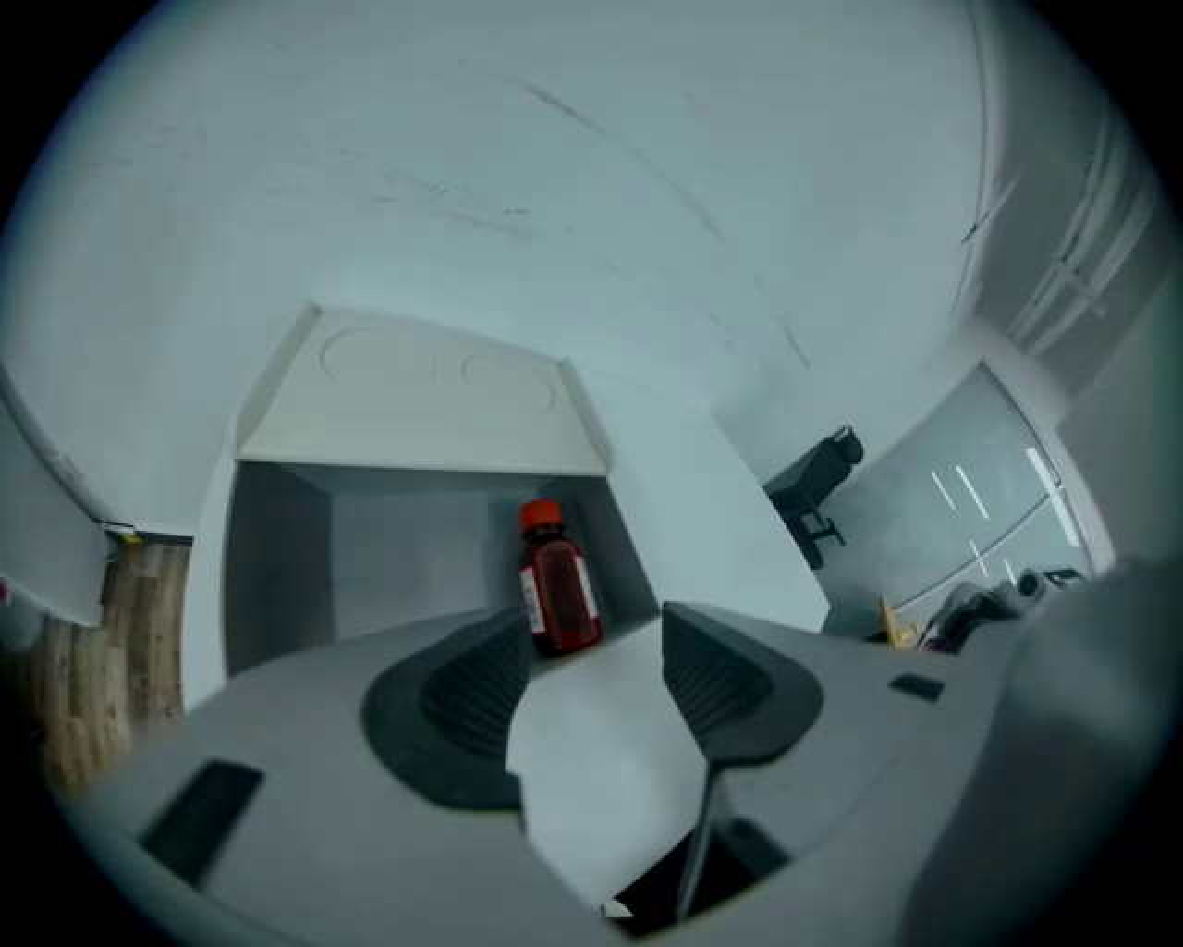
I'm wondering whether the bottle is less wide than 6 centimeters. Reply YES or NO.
YES.
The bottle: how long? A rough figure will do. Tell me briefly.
The real-world length of the bottle comes to approximately 10 centimeters.
